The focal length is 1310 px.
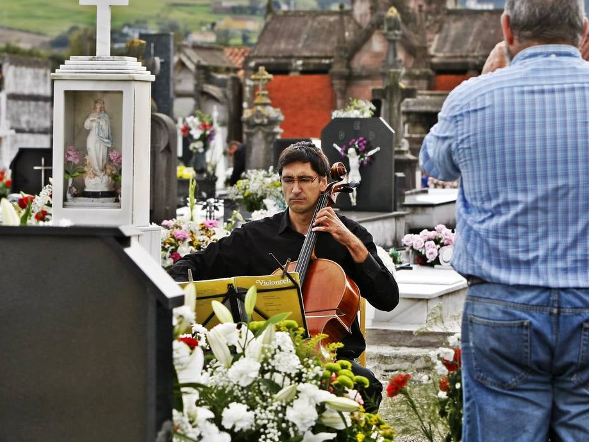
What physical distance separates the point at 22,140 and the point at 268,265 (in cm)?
2284

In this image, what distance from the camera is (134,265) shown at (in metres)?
3.26

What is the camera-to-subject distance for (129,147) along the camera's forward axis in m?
7.16

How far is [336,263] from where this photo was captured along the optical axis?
17.0 feet

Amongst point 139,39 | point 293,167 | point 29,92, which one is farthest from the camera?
point 29,92

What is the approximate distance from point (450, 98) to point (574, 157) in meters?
0.37

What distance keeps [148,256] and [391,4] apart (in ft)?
138

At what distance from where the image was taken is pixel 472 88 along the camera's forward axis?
3338mm

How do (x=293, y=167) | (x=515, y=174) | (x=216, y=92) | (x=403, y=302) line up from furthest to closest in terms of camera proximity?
1. (x=216, y=92)
2. (x=403, y=302)
3. (x=293, y=167)
4. (x=515, y=174)

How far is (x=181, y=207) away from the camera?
16.5 m

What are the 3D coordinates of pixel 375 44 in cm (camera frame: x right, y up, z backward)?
(270, 590, -4363)

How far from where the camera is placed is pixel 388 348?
30.2 feet

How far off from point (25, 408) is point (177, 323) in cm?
47

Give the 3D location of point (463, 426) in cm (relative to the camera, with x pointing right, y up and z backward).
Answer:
(44, -54, -345)

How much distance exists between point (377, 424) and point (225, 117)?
35.9m

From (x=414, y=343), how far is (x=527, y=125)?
20.3 ft

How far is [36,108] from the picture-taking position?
28.3m

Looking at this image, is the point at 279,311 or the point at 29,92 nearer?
the point at 279,311

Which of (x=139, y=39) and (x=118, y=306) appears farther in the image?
(x=139, y=39)

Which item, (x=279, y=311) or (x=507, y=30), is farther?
(x=279, y=311)

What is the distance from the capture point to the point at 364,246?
208 inches

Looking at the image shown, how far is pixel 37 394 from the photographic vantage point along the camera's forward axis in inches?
133

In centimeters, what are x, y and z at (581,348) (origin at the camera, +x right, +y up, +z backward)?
(70, -31, -319)
